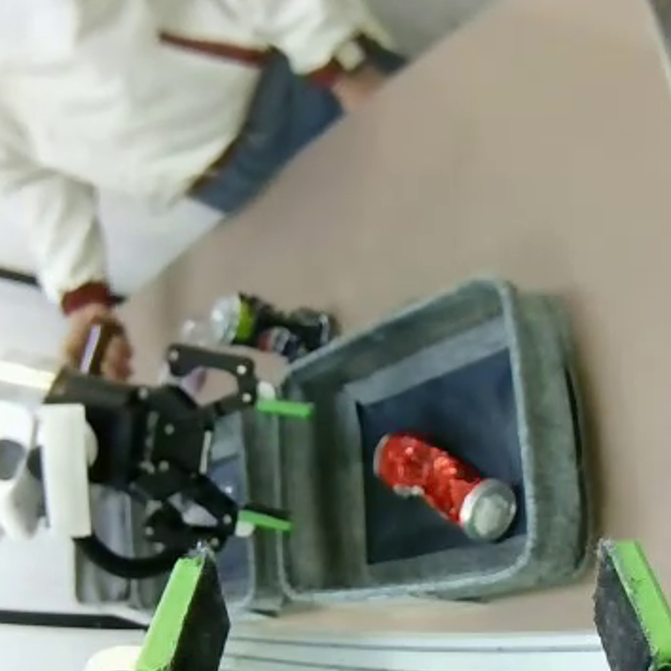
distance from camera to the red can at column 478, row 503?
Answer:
~0.500 m.
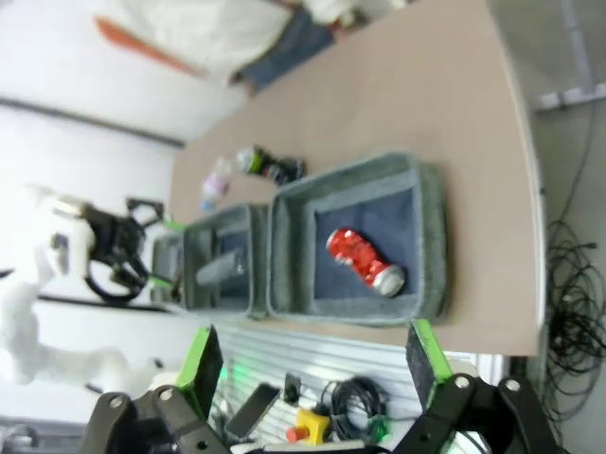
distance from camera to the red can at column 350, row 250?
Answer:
~0.504 m.
